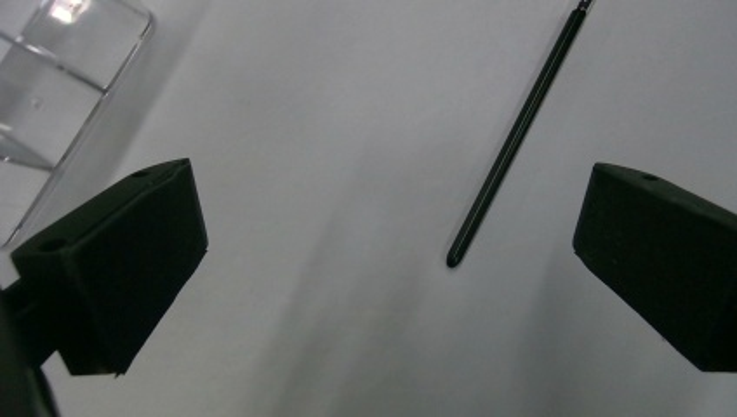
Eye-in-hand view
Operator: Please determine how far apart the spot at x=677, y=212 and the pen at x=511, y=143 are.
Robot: 3 inches.
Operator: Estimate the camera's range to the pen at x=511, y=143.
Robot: 6 inches.
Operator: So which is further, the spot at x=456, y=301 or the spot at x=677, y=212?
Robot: The spot at x=456, y=301.
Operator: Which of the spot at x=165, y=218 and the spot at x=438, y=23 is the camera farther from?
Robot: The spot at x=438, y=23.
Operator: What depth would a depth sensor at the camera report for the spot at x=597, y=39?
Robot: 6 inches.
